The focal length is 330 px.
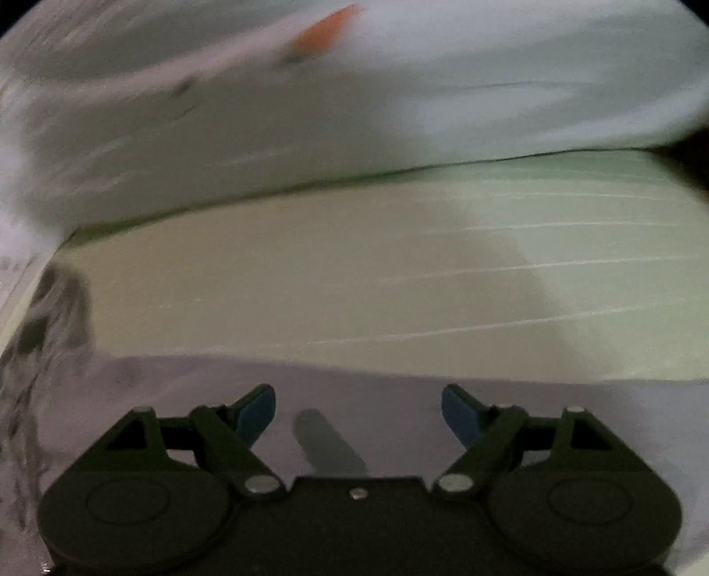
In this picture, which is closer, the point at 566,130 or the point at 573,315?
the point at 573,315

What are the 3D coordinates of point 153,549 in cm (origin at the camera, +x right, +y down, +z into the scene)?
(-3.2, 3.7, 3.3)

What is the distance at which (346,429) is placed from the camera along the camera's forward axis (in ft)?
0.52

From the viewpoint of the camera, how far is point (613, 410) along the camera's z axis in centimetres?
13.3

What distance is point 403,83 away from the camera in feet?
0.77

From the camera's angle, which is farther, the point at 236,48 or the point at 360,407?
the point at 236,48

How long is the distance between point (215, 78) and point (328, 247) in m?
0.19

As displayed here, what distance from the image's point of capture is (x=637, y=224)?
0.21m

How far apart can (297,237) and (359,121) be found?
127 millimetres

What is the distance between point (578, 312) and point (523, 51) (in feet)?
0.72

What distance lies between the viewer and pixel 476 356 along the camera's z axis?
171mm

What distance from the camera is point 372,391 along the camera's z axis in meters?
0.17

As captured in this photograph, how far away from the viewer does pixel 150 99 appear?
0.23 meters

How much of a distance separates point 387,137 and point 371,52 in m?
0.09

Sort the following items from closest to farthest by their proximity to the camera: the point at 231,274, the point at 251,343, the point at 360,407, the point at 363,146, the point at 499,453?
1. the point at 499,453
2. the point at 360,407
3. the point at 251,343
4. the point at 231,274
5. the point at 363,146

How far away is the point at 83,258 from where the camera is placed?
11.97 inches

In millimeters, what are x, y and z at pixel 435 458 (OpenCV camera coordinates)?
(36, 71, 141)

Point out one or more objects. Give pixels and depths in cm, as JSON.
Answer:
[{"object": "hoodie", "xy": [399, 398], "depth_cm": 16.4}, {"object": "mat", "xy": [354, 283], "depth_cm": 21.9}]
